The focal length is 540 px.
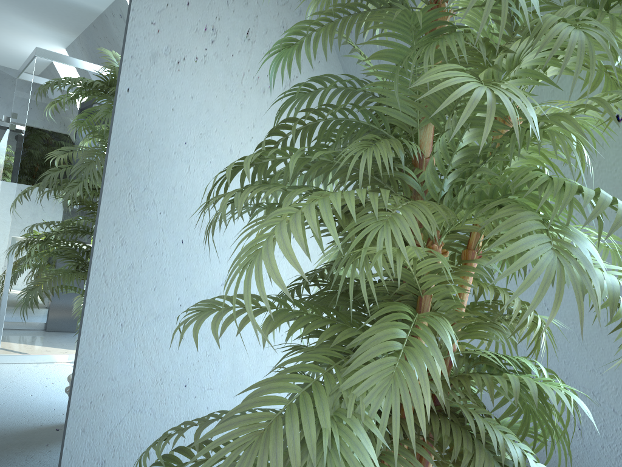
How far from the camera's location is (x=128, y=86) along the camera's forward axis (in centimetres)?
173

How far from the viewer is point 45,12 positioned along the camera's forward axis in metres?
1.59

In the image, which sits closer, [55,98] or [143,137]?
[55,98]

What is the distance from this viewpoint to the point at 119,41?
1.72 metres

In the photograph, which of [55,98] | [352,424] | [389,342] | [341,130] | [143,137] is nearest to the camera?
[352,424]

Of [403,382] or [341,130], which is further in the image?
[341,130]

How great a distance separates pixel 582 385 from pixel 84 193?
1936 mm

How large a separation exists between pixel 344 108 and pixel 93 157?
0.97 metres

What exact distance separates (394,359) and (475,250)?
350mm

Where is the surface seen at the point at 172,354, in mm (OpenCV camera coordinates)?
(-488, 426, 1894)

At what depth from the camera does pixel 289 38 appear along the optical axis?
3.88 ft

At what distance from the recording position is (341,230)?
105 centimetres

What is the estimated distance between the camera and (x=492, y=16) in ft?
3.71

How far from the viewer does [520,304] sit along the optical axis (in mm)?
1103

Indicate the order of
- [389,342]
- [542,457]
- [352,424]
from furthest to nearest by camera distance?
[542,457] → [389,342] → [352,424]

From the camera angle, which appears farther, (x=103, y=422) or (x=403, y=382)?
(x=103, y=422)

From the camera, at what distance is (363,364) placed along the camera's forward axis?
0.84 metres

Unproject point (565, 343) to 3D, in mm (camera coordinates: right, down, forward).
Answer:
(959, 413, 2028)

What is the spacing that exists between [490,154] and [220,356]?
132 centimetres

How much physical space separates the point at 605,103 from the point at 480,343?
2.55 ft

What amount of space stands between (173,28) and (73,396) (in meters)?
1.24

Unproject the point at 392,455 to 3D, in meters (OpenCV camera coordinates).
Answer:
(0.13, 0.36, 0.88)

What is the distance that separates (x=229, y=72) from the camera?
192 centimetres
